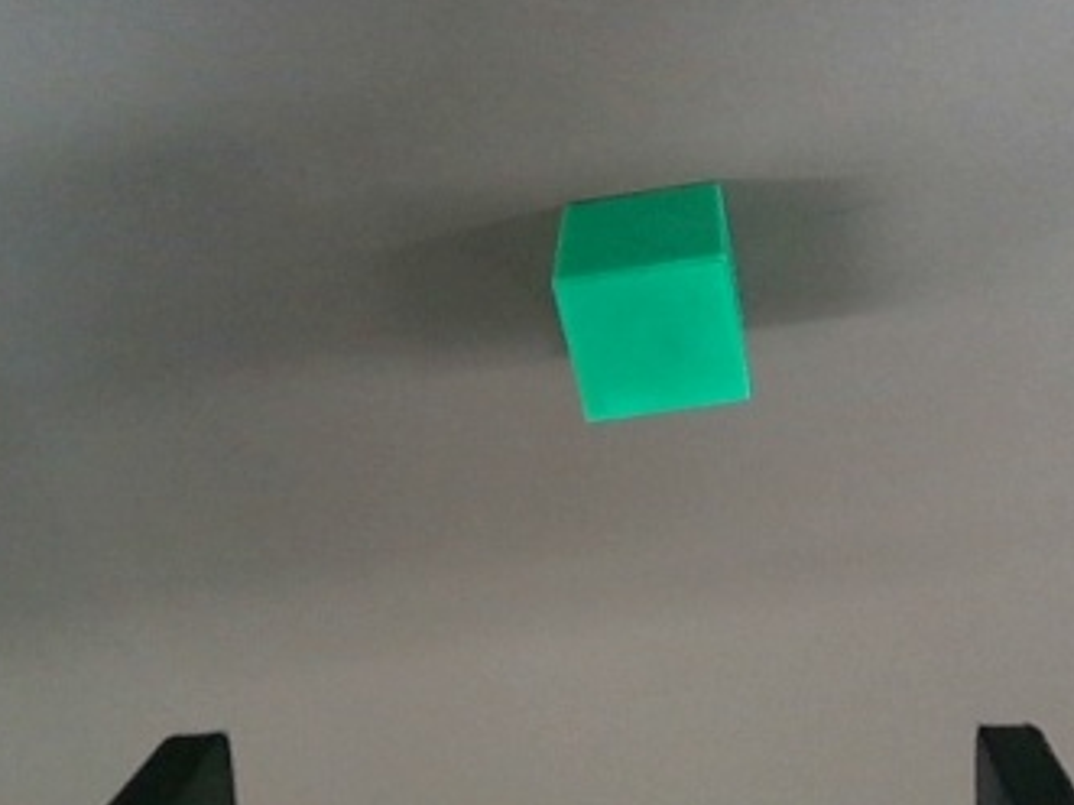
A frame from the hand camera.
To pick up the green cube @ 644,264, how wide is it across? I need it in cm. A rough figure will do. ~4 cm
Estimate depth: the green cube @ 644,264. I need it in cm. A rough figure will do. ~25 cm
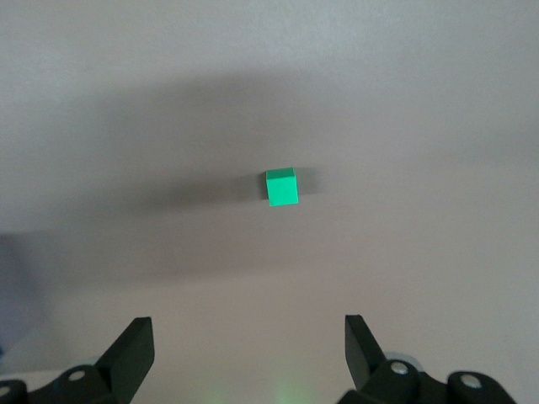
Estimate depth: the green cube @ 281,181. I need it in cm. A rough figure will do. ~38 cm
